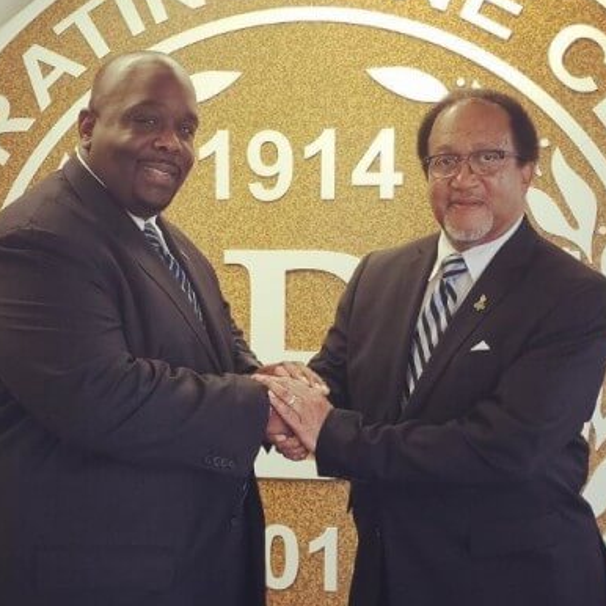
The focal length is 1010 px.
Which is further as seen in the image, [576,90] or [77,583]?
[576,90]

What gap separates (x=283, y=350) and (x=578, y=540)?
137cm

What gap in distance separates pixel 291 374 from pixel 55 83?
1.45 meters

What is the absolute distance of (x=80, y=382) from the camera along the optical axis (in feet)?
5.77

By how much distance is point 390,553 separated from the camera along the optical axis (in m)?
2.00

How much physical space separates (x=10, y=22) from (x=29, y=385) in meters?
1.75

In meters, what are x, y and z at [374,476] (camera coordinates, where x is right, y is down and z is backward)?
(0.14, 0.34, -1.97)

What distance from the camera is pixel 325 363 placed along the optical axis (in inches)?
94.2

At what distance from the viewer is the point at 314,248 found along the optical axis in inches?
125

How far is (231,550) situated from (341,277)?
1.32 m

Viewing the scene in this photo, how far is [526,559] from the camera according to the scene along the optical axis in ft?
6.40

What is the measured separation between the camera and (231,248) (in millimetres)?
3170

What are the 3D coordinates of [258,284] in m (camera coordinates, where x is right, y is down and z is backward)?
(-0.14, -0.06, -3.17)

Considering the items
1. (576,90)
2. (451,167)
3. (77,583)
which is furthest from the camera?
(576,90)

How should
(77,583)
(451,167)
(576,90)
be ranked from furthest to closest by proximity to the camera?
(576,90) → (451,167) → (77,583)

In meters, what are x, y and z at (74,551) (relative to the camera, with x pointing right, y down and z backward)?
(-0.41, 0.45, -1.80)

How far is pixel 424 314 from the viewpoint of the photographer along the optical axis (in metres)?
2.17

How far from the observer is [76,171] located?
199 centimetres

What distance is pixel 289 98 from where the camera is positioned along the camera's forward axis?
314 cm

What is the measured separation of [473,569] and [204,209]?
159 centimetres

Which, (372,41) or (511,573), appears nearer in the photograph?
(511,573)

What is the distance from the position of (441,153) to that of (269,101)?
111 cm
